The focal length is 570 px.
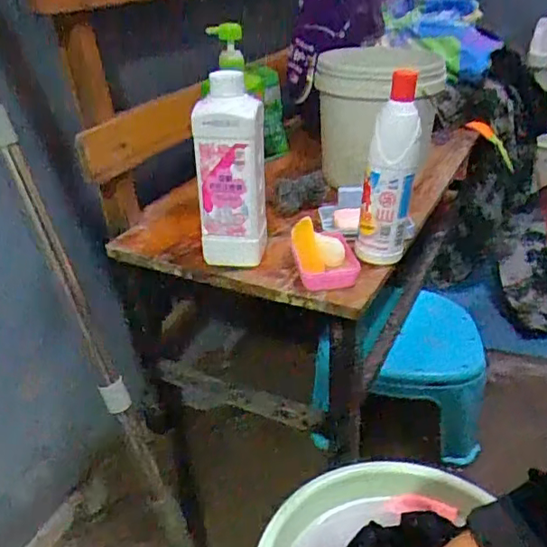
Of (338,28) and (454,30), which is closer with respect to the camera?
(338,28)

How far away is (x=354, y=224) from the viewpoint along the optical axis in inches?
32.02

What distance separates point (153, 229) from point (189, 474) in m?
0.386

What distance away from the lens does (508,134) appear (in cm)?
131.2

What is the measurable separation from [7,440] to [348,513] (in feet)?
1.679

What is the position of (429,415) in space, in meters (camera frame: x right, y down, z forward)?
(0.265, 0.242, 0.976)

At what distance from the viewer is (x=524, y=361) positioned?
127.5 centimetres

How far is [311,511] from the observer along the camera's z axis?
80.2 cm

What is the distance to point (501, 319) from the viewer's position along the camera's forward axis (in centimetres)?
138.6

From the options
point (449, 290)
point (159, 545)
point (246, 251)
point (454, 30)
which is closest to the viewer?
point (246, 251)

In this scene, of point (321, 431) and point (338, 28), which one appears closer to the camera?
point (321, 431)

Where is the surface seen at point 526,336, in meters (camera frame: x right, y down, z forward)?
(0.608, 0.151, 1.378)

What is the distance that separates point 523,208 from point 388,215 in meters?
0.837

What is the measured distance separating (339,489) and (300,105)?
2.433 ft

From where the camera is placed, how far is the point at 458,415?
98.1 centimetres

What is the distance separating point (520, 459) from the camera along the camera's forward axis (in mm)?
1253

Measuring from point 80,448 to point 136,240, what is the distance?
14.45 inches

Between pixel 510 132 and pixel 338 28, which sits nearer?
pixel 338 28

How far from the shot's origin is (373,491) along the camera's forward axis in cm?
84.1

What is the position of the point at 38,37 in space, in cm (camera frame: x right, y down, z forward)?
(-31.7, -31.9, 77.4)

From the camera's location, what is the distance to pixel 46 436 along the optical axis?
0.888 metres

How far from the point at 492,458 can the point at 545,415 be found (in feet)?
0.490

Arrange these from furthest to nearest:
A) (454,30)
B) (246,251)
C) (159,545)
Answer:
(454,30) > (159,545) > (246,251)
